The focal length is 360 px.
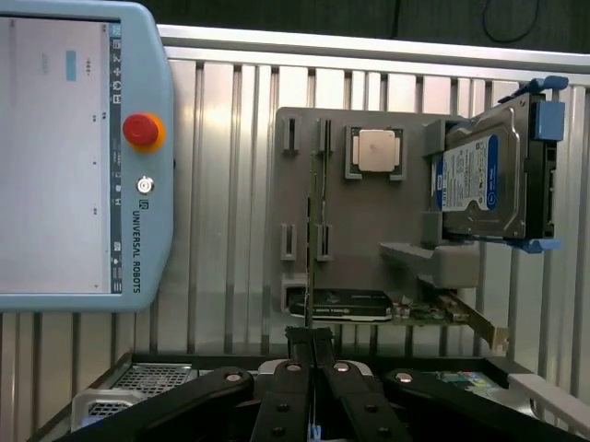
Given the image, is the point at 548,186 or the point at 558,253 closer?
the point at 548,186

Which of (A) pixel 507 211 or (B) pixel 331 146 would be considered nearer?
(A) pixel 507 211

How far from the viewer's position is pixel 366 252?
0.39 meters

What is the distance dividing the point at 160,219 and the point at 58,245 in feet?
0.34

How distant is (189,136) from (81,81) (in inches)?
4.30

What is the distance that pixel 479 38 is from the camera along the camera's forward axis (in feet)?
4.28

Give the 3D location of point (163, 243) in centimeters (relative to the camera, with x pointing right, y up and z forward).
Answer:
(-12.6, -1.8, 35.0)

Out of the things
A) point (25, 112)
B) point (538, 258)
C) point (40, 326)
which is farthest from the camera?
point (538, 258)

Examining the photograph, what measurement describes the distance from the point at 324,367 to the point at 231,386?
1.19 inches

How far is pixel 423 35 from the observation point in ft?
4.21

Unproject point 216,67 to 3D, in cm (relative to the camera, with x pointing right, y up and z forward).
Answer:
(-8.3, 16.8, 38.4)

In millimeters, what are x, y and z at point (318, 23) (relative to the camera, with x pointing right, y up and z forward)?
(84, 702, 1252)

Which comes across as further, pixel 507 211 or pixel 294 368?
pixel 507 211

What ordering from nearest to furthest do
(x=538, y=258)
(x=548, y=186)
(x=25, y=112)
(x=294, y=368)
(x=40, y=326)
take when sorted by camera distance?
(x=294, y=368) < (x=548, y=186) < (x=25, y=112) < (x=40, y=326) < (x=538, y=258)

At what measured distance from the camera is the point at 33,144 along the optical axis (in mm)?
343

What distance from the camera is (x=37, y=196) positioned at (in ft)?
1.14

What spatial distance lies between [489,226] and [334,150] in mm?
160

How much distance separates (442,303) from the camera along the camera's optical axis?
1.144ft

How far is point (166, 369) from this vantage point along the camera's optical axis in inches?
14.47

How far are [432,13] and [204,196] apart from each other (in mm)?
1303

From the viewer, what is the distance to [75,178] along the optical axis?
346mm

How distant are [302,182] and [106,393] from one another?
253 mm

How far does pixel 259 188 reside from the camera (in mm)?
390
